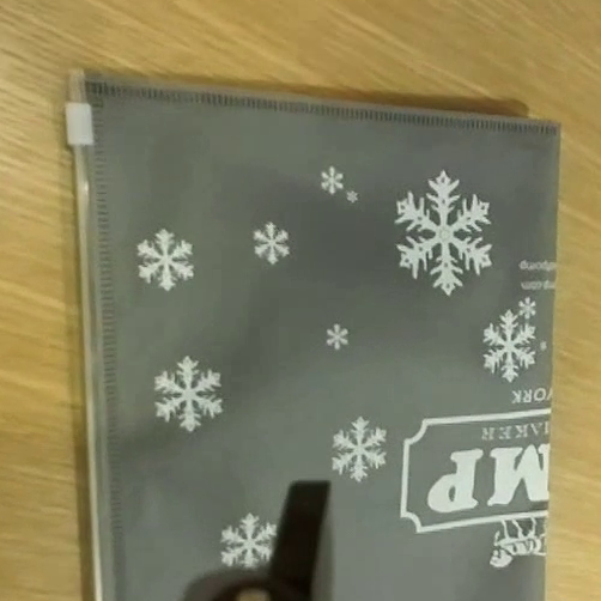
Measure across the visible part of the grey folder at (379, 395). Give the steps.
True size ≈ 17.4 cm
Edges: (87, 387), (548, 401)
Size in the image = √((548 − 87)² + (401 − 387)²) = 461 px
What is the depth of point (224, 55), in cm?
28.1
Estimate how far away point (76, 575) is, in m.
0.289
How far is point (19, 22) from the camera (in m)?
0.252
